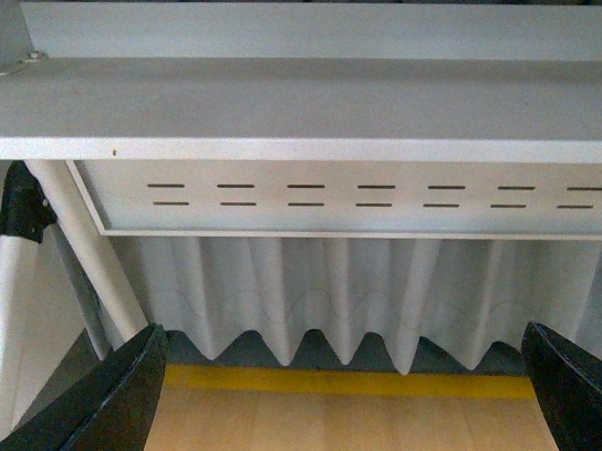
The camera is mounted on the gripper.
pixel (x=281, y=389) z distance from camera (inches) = 30.2
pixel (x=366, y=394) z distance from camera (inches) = 29.9
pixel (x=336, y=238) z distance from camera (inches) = 25.9
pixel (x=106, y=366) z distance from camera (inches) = 3.2
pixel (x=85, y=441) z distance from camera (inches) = 2.7
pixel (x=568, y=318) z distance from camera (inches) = 25.9
